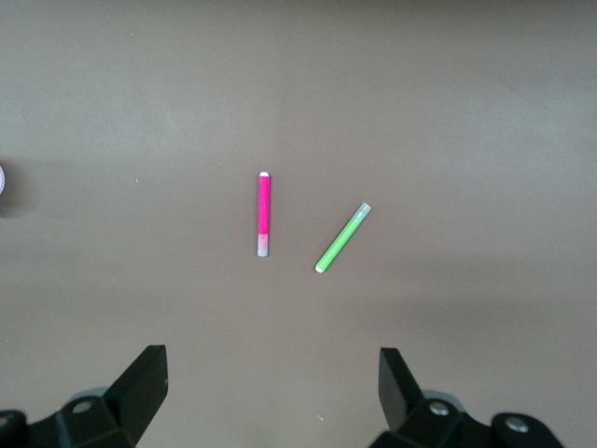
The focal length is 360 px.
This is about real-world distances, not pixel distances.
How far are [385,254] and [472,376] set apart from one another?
26.7 cm

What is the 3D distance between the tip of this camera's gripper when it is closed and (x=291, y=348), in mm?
477

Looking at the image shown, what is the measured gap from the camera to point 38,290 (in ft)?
1.999

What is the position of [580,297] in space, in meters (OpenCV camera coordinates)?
(0.464, 0.119, 0.592)

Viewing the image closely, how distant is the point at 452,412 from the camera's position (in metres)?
0.103

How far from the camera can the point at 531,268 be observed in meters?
0.587

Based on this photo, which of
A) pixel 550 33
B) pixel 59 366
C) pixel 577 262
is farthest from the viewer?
pixel 59 366

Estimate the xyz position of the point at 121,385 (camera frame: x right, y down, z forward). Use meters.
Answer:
(-0.059, 0.053, 0.118)

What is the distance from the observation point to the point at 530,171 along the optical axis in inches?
22.21

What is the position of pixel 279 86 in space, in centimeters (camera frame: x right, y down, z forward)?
(-3.3, -21.3, 55.2)

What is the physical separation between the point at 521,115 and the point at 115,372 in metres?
0.798

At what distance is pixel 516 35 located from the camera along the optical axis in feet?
1.758

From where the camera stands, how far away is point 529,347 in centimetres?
60.7

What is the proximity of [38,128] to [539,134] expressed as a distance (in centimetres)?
78.8

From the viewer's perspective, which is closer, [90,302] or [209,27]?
[209,27]

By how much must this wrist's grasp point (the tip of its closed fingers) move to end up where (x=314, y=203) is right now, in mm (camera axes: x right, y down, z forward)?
(33, -96, 414)

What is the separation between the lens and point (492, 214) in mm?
575

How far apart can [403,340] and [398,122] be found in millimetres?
358

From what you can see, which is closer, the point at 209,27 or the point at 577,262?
the point at 209,27

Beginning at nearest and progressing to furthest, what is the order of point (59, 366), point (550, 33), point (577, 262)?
point (550, 33) → point (577, 262) → point (59, 366)

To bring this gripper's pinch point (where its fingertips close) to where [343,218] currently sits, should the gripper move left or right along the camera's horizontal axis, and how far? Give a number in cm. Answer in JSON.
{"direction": "right", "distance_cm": 8.0}

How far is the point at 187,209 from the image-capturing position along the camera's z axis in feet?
1.914

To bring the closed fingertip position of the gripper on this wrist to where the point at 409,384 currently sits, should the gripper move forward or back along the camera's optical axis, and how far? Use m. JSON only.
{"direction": "back", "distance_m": 0.046}

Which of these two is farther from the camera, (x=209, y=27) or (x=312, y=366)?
(x=312, y=366)

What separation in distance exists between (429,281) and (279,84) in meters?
0.396

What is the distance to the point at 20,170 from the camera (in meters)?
0.579

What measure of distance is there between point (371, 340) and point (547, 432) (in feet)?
1.762
